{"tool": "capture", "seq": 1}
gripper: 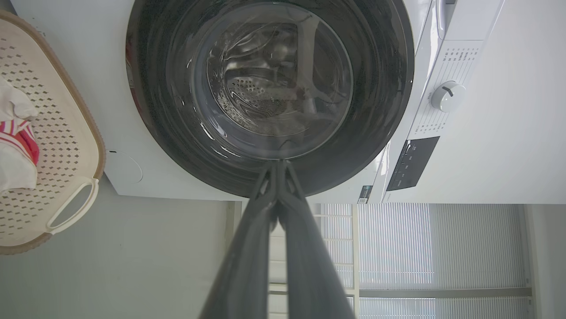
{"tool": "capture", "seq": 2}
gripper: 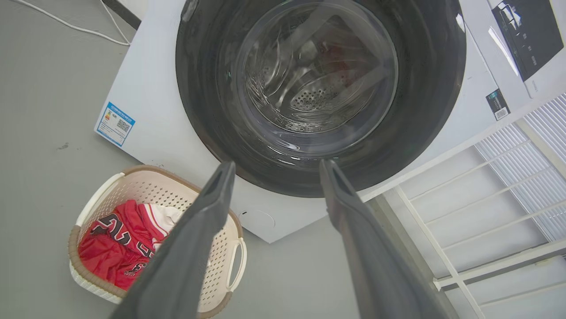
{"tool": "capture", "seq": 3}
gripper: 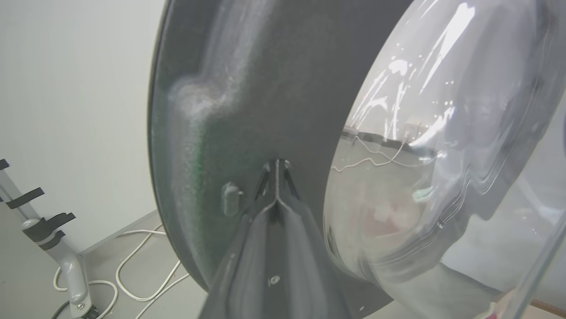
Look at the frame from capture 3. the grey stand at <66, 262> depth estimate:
52.4 cm
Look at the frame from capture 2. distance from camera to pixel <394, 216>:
184.1 cm
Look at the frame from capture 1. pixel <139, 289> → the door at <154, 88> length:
75.1 cm
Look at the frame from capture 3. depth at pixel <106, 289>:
59.5 cm
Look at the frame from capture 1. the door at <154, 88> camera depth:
38.8 cm
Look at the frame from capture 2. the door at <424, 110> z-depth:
38.1 cm
